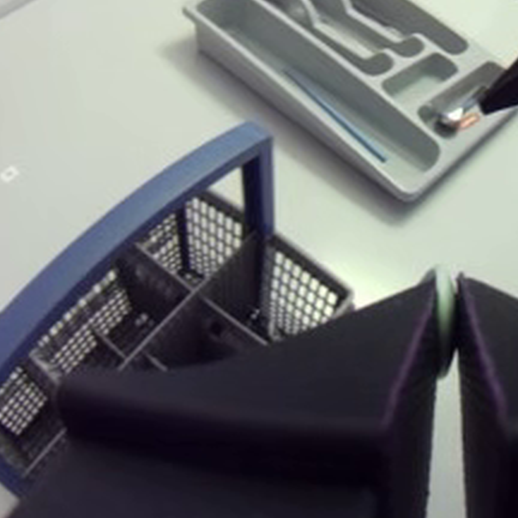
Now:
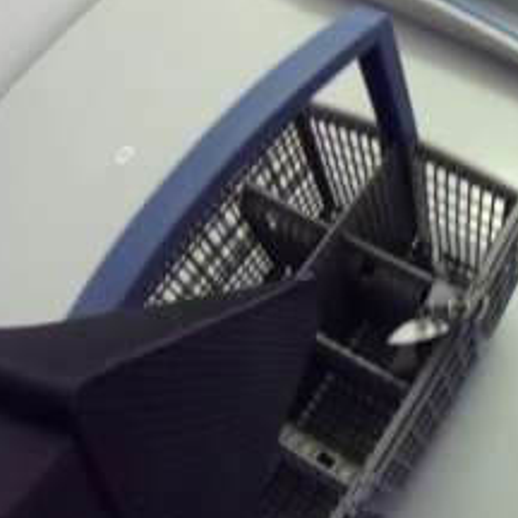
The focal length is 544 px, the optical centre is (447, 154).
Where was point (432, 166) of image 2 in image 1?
[282, 256]
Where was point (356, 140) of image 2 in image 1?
[221, 219]
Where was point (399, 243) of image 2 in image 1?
[243, 312]
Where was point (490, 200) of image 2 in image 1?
[325, 292]
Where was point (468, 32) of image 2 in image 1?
[331, 138]
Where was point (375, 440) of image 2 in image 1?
hidden
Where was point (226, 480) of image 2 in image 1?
on the gripper
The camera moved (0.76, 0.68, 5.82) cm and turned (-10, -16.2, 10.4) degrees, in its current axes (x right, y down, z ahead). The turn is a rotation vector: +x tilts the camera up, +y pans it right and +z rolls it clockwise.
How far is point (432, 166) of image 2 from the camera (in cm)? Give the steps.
Match in image 1: (282, 256)
Lens distortion: too large to triangulate
Estimated depth: about 29.2 cm
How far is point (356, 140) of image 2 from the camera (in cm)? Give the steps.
Match in image 1: (221, 219)
Lens distortion: too large to triangulate
Estimated depth: about 31.1 cm
